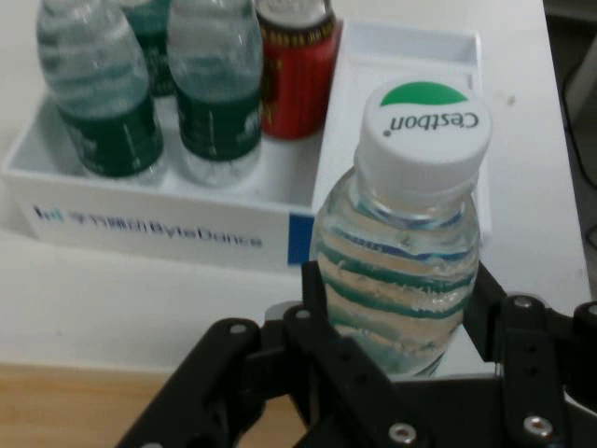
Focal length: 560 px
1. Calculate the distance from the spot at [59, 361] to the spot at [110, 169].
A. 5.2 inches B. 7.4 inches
A
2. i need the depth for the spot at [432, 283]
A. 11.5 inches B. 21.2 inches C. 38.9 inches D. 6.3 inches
D
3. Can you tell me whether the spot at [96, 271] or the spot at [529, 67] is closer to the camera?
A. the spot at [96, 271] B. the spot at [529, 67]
A
